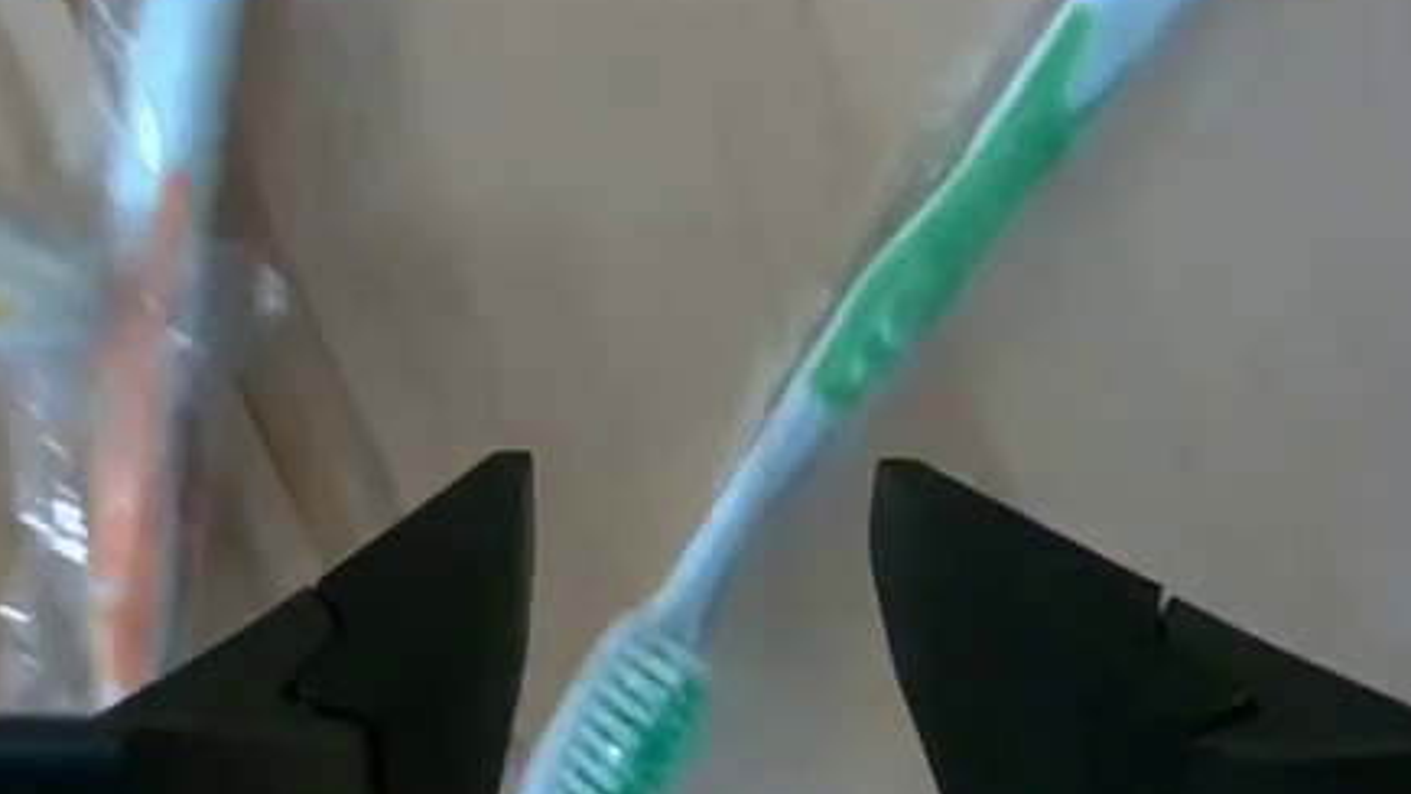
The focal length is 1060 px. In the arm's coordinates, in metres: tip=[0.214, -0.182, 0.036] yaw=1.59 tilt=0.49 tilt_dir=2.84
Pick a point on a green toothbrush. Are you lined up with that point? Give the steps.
Green toothbrush: at (625, 724)
Where the gripper would land: (643, 507)
Gap right in the picture: about -0.004 m
Gap up in the picture: about -0.028 m
Picture right, in the arm's axes = (cos(yaw), sin(yaw)) = (cos(1.59), sin(1.59)) = (-0.019, 1.000)
Picture up, in the arm's axes = (-sin(yaw), cos(yaw)) = (-1.000, -0.019)
Move = gap right * picture right + gap up * picture up = -0.004 * (-0.019, 1.000) + (-0.028) * (-1.000, -0.019) = (0.028, -0.003) m
New position = tip + move = (0.214, -0.182) + (0.028, -0.003) = (0.242, -0.185) m
Length of the move = sqrt(0.028^2 + (-0.003)^2) = 0.028 m
Lined up (within 0.02 m)? 0.028 >= 0.02, so no
